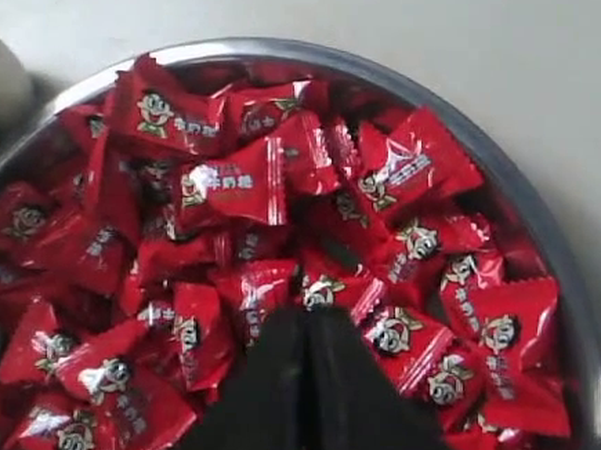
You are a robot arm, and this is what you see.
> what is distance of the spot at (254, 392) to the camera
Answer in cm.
Approximately 8.8 cm.
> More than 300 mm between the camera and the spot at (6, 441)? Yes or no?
No
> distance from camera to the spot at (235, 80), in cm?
23.8 cm or so.
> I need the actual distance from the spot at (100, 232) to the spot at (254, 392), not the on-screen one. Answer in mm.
It's about 162 mm.
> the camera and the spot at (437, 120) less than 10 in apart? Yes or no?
Yes
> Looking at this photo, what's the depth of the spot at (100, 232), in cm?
The depth is 23.7 cm.
